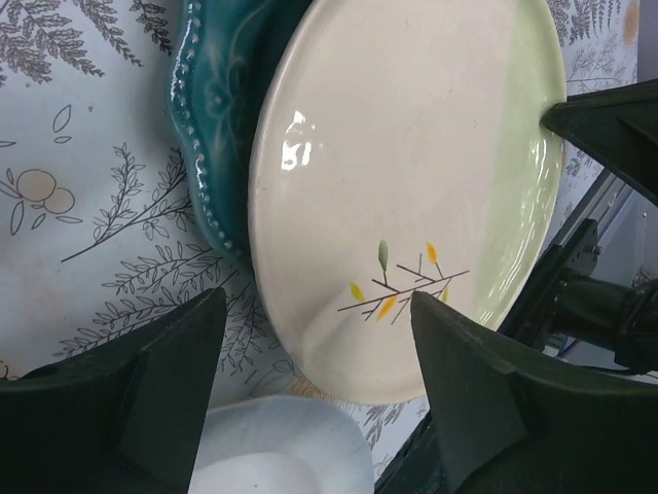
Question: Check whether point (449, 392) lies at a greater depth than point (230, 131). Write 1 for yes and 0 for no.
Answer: 0

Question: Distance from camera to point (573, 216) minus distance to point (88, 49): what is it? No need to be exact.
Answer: 28cm

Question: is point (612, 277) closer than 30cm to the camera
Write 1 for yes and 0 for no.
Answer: 0

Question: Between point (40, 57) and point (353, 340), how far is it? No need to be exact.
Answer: 15cm

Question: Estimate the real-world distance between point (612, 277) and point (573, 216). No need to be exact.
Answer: 21cm

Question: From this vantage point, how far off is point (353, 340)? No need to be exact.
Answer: 17cm

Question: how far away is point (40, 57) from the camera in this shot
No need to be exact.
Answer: 12cm

